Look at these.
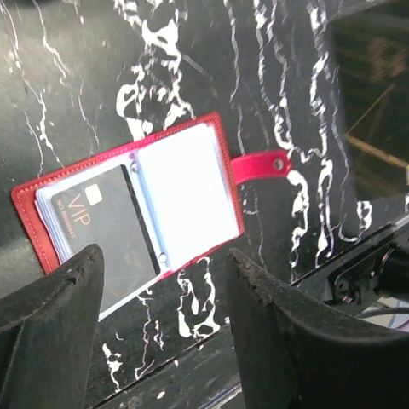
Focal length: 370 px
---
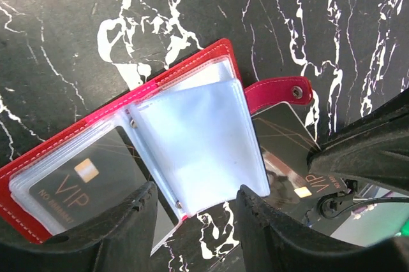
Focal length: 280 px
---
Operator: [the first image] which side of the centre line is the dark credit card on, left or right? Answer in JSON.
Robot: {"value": "left"}
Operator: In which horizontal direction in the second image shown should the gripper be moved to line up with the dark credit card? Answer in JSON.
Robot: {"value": "right"}
